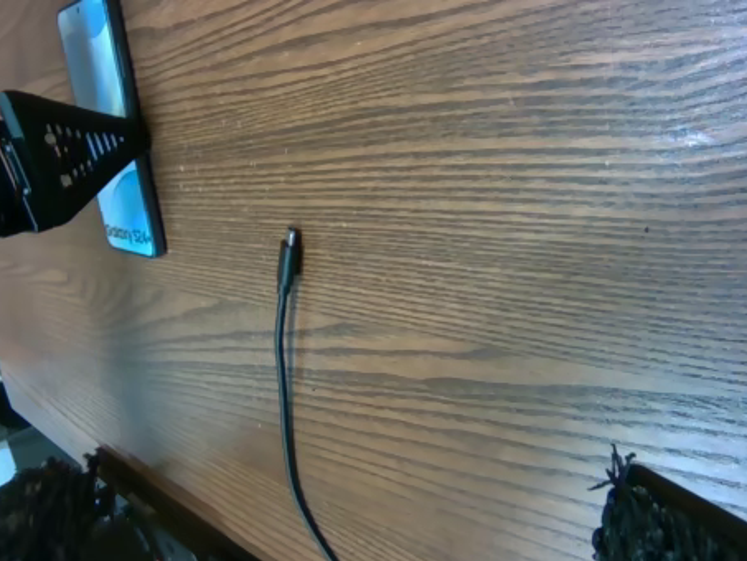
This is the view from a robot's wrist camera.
My fingers need to get to the phone. Left or right, up or down, forward or back, by how much each?
0.161 metres left, 0.083 metres up and 0.287 metres forward
